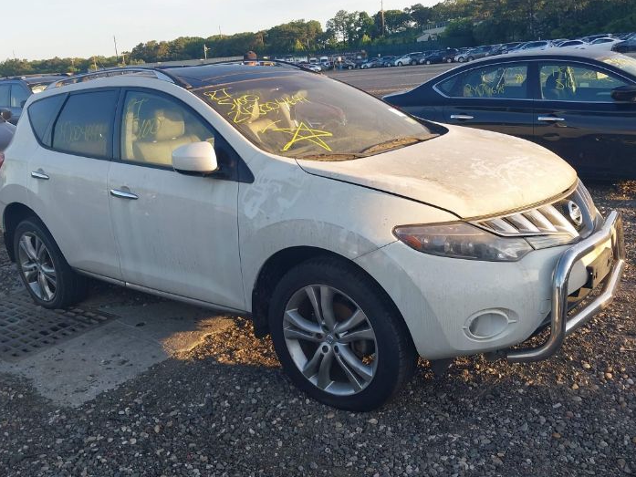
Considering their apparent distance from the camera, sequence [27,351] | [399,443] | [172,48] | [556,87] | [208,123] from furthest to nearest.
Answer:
[172,48], [556,87], [27,351], [208,123], [399,443]

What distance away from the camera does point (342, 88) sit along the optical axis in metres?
4.68

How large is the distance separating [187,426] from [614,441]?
80.1 inches

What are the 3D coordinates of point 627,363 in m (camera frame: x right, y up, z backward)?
(1.70, -0.68, -3.57)

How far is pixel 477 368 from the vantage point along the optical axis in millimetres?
3653

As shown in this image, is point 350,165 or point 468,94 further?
point 468,94

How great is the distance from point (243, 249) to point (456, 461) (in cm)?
149

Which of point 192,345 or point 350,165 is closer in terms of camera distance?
point 350,165

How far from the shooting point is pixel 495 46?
66.9 meters

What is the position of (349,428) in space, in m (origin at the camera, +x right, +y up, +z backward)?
(0.16, -0.93, -3.21)

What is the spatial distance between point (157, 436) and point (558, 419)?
1963 mm

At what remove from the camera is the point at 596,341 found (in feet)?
12.6

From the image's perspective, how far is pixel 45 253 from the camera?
4.99 m

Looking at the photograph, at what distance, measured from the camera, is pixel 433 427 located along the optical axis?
3.16 metres

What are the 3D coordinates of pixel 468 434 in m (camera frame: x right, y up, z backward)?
(0.71, -0.92, -3.09)

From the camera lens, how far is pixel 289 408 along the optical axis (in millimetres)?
3424

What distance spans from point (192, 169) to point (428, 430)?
1.78 metres

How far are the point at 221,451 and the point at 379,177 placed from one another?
4.96ft

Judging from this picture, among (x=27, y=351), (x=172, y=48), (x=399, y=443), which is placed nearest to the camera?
(x=399, y=443)

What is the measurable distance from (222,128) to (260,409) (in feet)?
5.09

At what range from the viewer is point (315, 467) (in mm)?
2939

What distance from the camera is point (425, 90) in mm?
8101
